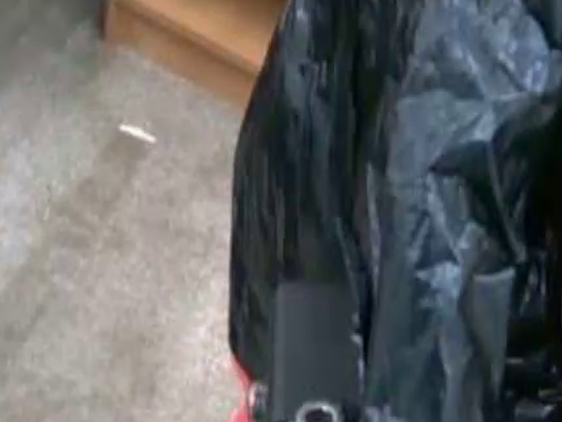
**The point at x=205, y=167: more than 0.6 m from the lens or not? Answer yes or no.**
yes

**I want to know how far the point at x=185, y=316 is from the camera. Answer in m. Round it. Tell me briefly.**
Around 0.71 m.

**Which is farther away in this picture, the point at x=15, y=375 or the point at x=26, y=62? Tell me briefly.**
Looks like the point at x=26, y=62.

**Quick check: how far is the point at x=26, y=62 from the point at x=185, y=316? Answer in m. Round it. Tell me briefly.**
About 0.38 m, straight-line.

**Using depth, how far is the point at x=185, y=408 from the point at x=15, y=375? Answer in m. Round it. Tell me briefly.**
approx 0.17 m

